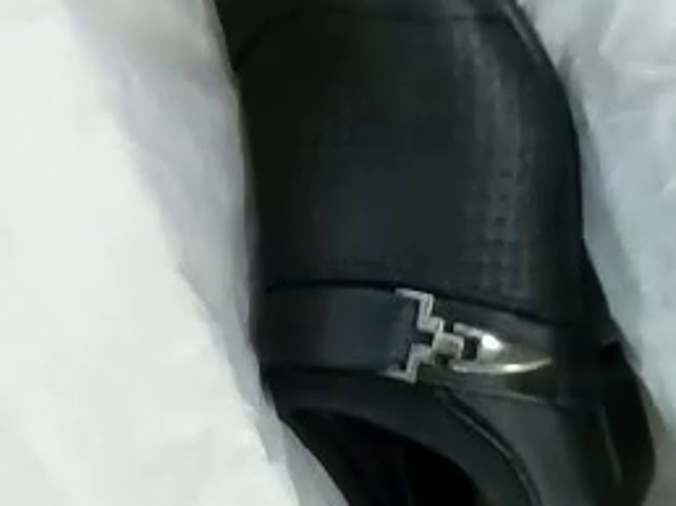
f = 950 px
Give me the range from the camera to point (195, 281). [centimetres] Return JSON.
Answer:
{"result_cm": 23}
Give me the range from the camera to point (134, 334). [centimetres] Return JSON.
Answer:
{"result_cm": 24}
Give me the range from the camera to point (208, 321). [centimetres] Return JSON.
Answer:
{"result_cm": 23}
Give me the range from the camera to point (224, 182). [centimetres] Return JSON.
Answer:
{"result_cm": 25}
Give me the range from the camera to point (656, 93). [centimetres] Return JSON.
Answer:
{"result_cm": 25}
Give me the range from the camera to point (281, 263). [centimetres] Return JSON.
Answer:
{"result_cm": 26}
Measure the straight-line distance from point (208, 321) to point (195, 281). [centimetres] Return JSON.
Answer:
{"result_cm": 1}
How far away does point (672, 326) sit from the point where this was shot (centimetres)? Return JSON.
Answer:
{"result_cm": 26}
